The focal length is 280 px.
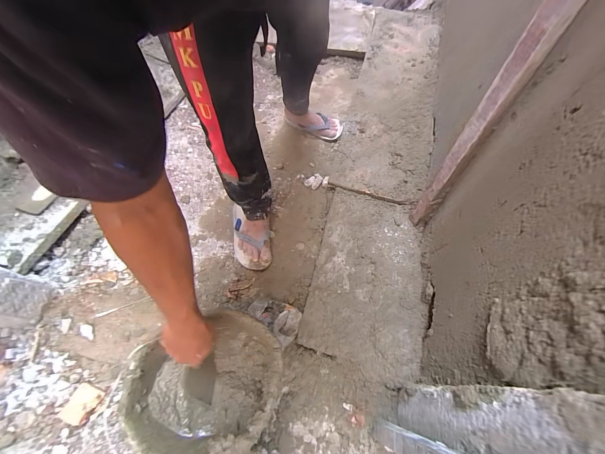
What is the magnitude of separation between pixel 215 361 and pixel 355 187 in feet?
2.176

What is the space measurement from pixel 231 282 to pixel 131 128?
0.700 meters

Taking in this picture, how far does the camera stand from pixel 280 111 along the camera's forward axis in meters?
1.287

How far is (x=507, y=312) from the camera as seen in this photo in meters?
0.415

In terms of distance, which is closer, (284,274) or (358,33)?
(284,274)

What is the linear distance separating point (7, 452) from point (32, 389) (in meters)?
0.128

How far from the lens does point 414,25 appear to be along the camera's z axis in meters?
1.397

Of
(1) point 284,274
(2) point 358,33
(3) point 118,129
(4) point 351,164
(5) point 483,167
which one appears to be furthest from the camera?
(2) point 358,33

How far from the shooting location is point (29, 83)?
0.154 meters

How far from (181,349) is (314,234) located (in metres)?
0.549

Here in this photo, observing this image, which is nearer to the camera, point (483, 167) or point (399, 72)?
point (483, 167)

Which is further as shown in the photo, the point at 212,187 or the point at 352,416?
the point at 212,187

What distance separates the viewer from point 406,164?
39.64 inches

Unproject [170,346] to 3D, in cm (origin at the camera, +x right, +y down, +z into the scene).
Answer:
(-22.1, 20.0, 47.1)

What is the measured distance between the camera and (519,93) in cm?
54.4

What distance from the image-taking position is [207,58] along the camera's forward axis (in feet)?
1.448

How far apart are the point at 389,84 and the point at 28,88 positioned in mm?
1283

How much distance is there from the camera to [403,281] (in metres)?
0.791

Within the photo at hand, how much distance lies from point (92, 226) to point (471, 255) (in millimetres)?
1086

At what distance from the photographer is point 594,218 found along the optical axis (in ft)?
1.064

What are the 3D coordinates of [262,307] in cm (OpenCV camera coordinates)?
(-11.2, 22.6, 79.0)

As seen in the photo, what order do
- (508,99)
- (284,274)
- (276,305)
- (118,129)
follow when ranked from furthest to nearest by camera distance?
(284,274) > (276,305) > (508,99) > (118,129)

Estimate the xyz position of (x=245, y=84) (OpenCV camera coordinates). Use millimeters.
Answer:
(-105, -260, 513)
